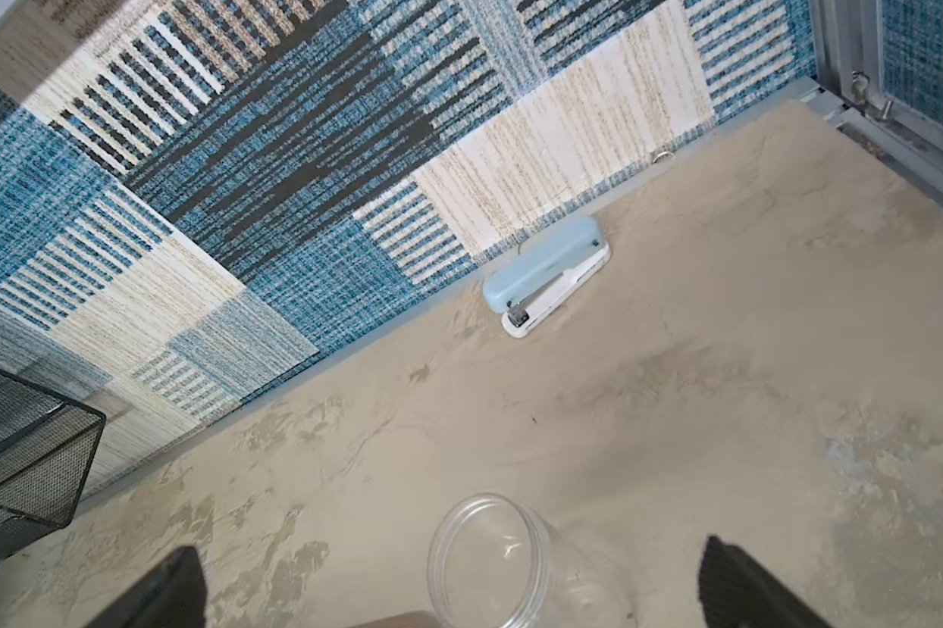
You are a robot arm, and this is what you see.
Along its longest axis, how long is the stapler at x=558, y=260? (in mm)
101

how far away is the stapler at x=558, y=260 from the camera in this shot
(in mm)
404

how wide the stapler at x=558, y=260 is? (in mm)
54

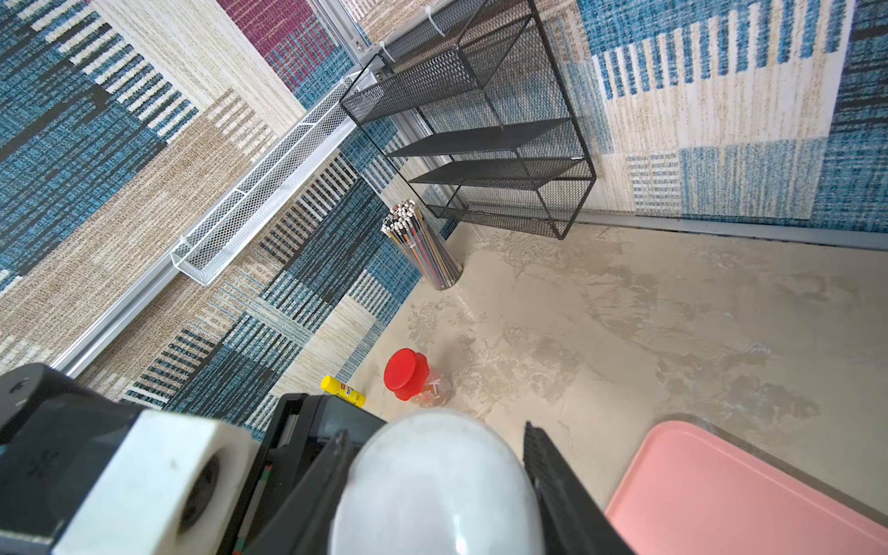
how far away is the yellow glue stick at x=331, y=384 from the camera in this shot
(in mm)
590

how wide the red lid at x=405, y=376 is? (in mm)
69

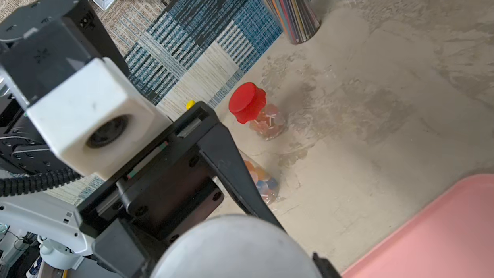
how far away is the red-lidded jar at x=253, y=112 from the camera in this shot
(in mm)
479

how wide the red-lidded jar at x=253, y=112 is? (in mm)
58

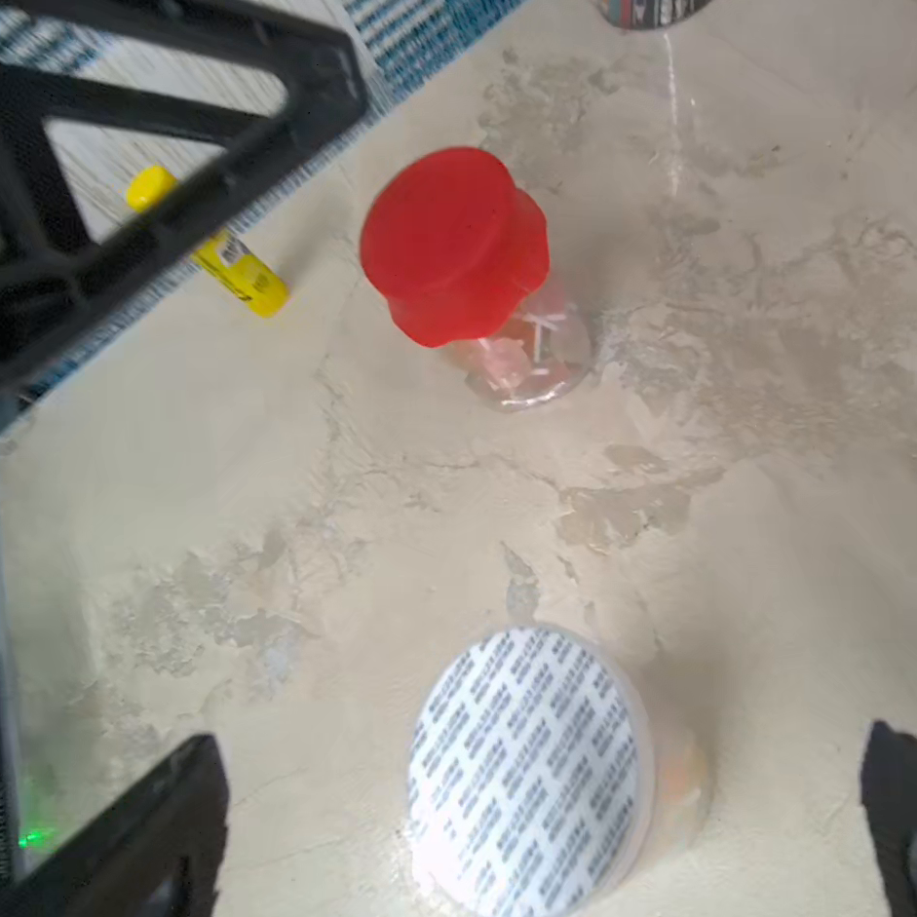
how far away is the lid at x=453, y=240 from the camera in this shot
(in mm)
238

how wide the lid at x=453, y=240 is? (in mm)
61

